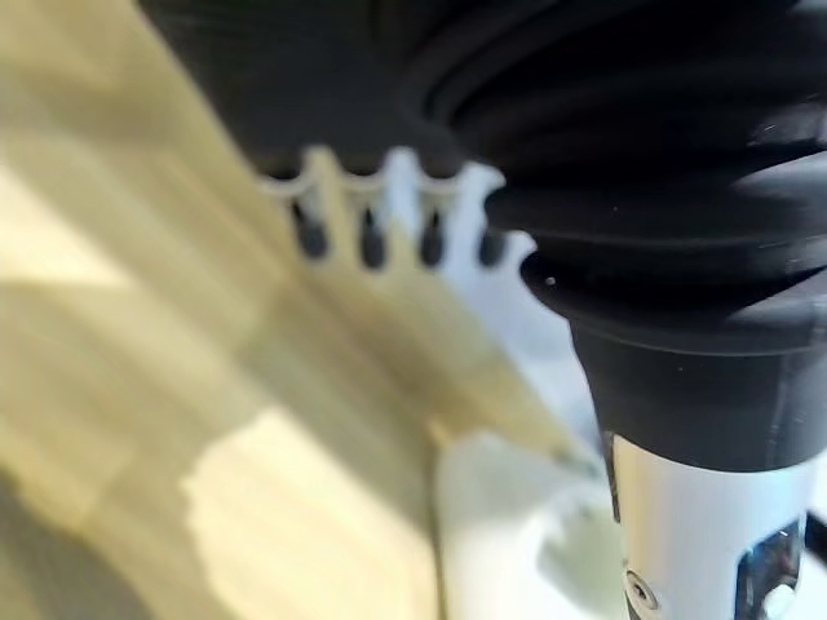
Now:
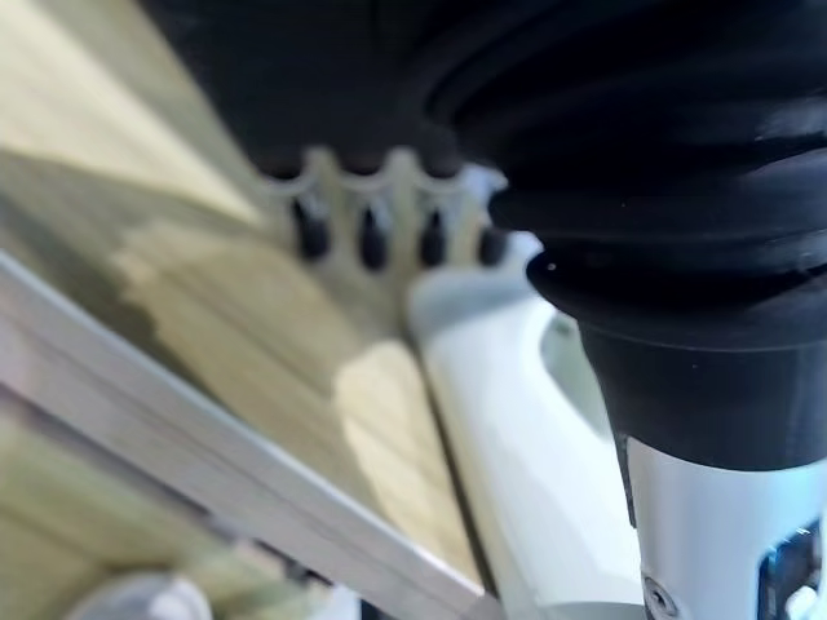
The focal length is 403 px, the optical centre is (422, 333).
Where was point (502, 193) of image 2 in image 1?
on the gripper
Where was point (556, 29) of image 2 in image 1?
on the gripper
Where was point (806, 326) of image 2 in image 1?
on the gripper
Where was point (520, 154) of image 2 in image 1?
on the gripper
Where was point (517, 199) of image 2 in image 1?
on the gripper
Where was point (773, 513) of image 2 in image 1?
on the gripper
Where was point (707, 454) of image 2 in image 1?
on the gripper
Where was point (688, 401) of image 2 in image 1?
on the gripper
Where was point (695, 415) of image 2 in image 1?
on the gripper
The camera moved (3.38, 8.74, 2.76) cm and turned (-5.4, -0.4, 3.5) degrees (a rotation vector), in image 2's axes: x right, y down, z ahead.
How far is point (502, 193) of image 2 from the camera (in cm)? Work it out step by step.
Match in image 1: it moves with the camera, so can't triangulate
Depth by eye ≈ 8.0 cm
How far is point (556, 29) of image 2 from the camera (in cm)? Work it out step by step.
Match in image 1: it moves with the camera, so can't triangulate
Depth by eye ≈ 5.5 cm
